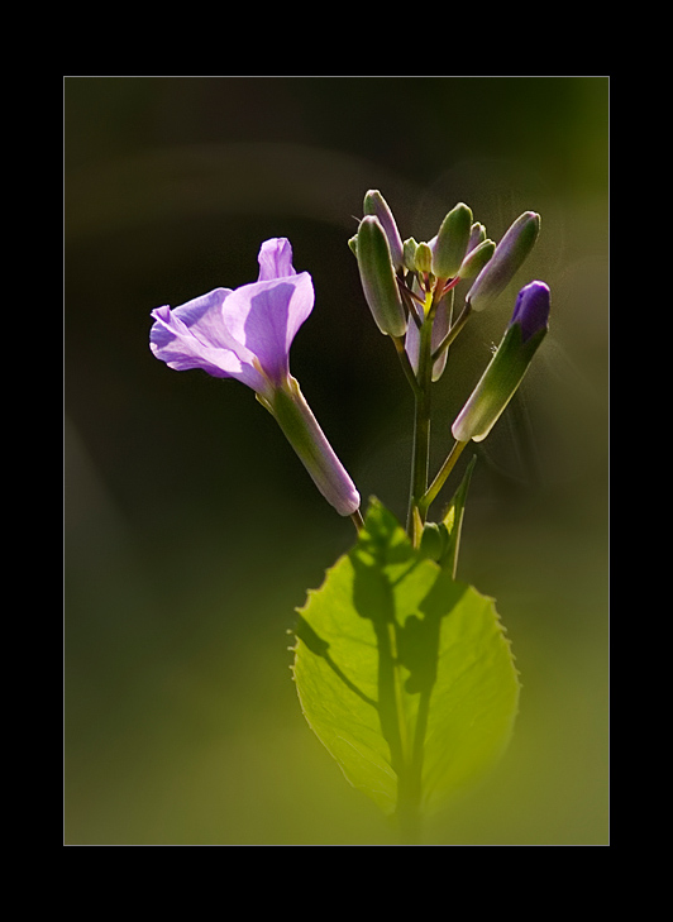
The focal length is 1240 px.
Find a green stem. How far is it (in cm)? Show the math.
Position in the image: (423, 426)
Edges: (415, 545), (428, 292)
Span in pixels = sqrt((428 - 415)^2 + (545 - 292)^2) = 253 px
Actual span: about 2.6 cm
Distance from the camera = focal length * actual span / span in pixels = 1240 * 2.6 / 253 = 12.7 cm
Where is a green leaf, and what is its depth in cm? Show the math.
Position in the image: (405, 672)
Edges: (372, 502), (438, 808)
Span in pixels = sqrt((438 - 372)^2 + (808 - 502)^2) = 313 px
Actual span: about 2.9 cm
Distance from the camera = focal length * actual span / span in pixels = 1240 * 2.9 / 313 = 11.5 cm
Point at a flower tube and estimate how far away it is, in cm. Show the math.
Position in the image: (258, 354)
Edges: (215, 288), (354, 511)
Span in pixels = sqrt((354 - 215)^2 + (511 - 288)^2) = 263 px
Actual span: about 2.9 cm
Distance from the camera = focal length * actual span / span in pixels = 1240 * 2.9 / 263 = 13.7 cm
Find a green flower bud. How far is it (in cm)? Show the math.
Position in the image: (506, 364)
Edges: (467, 440), (545, 285)
Span in pixels = sqrt((545 - 467)^2 + (440 - 285)^2) = 174 px
Actual span: about 1.9 cm
Distance from the camera = focal length * actual span / span in pixels = 1240 * 1.9 / 174 = 13.5 cm
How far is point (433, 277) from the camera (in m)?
0.14
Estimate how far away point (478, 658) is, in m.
0.11
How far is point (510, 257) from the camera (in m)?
0.14
